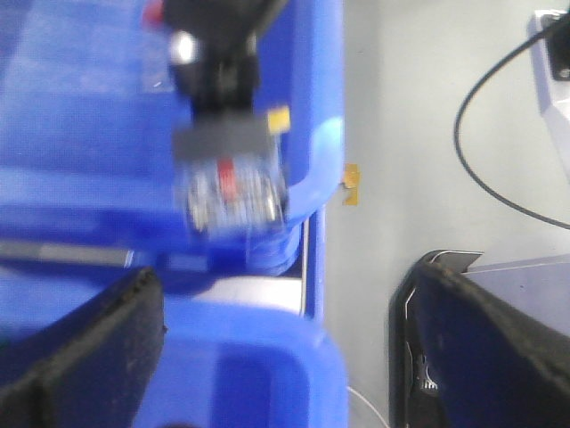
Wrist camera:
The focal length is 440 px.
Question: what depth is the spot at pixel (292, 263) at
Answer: About 13.7 inches.

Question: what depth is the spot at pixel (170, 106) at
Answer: About 16.4 inches.

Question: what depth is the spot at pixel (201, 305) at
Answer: About 7.4 inches.

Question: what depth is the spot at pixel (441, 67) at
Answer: About 54.5 inches.

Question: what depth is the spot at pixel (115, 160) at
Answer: About 15.4 inches.

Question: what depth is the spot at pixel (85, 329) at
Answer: About 3.0 inches.

